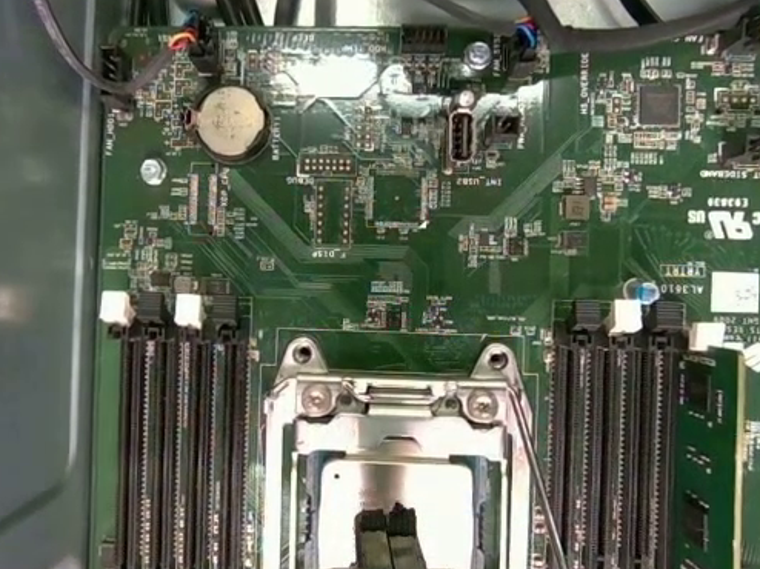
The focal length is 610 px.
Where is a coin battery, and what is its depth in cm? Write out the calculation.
Location: (228, 120)
Endpoints: (203, 96), (259, 151)
Span in the image = √((259 − 203)² + (151 − 96)²) = 78 px
Actual span ≈ 2.3 cm
Depth = focal length × actual span / span in the image = 610 × 2.3 / 78 = 18.0 cm
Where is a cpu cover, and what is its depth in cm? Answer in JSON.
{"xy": [377, 394], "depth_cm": 17.0}
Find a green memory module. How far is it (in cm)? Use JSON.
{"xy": [710, 500], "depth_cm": 14.9}
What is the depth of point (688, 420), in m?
0.159
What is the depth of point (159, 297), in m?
0.163
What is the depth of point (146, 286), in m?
0.181
